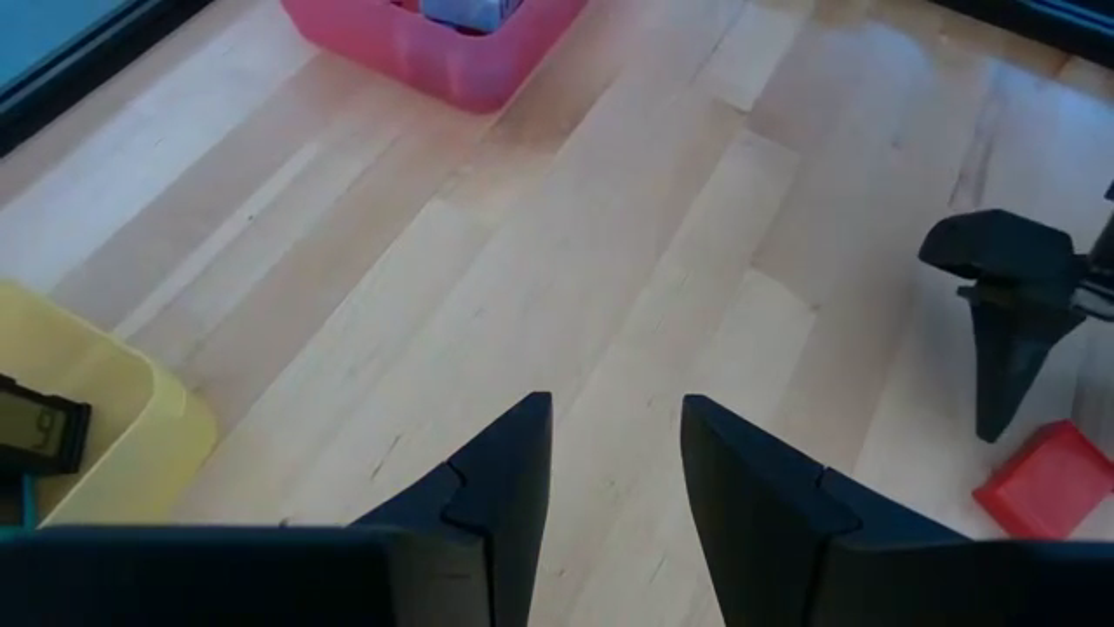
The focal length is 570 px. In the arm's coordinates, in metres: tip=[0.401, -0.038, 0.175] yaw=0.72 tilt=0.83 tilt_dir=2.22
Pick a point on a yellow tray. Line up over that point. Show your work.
Yellow tray: pixel (152, 425)
Where the gripper would land: (555, 533)
Error right in the image ≈ -0.167 m
Error up in the image ≈ 0.032 m
Image right, in the arm's axes = (cos(yaw), sin(yaw)) = (cos(0.72), sin(0.72)) = (0.752, 0.659)
Image up, in the arm's axes = (-sin(yaw), cos(yaw)) = (-0.659, 0.752)
Move = error right × image right + error up × image up = -0.167 × (0.752, 0.659) + 0.032 × (-0.659, 0.752) = (-0.147, -0.086) m
New position = tip + move = (0.401, -0.038) + (-0.147, -0.086) = (0.254, -0.124) m
Distance to move = √((-0.147)² + (-0.086)²) = 0.170 m
Lined up before moving (within 0.02 m)? 0.170 ≥ 0.02, so no
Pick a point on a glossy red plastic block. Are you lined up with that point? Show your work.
Glossy red plastic block: pixel (1041, 493)
Where the gripper would land: (555, 533)
Error right in the image ≈ 0.235 m
Error up in the image ≈ 0.018 m
Image right, in the arm's axes = (cos(yaw), sin(yaw)) = (cos(0.72), sin(0.72)) = (0.752, 0.659)
Image up, in the arm's axes = (-sin(yaw), cos(yaw)) = (-0.659, 0.752)
Move = error right × image right + error up × image up = 0.235 × (0.752, 0.659) + 0.018 × (-0.659, 0.752) = (0.165, 0.168) m
New position = tip + move = (0.401, -0.038) + (0.165, 0.168) = (0.566, 0.130) m
Distance to move = √(0.165² + 0.168²) = 0.235 m
Lined up (within 0.02 m)? 0.235 ≥ 0.02, so no
